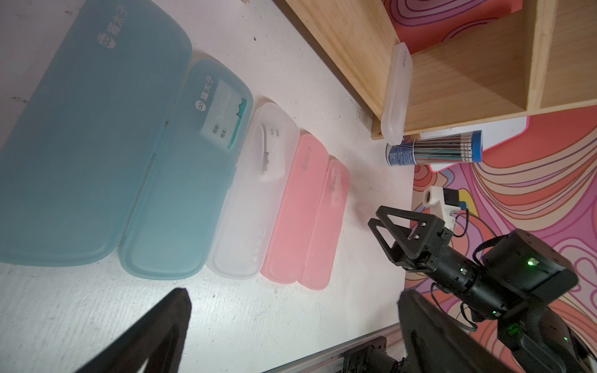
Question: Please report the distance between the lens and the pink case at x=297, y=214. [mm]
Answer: 322

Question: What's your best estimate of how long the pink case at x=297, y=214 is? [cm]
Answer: 21.6

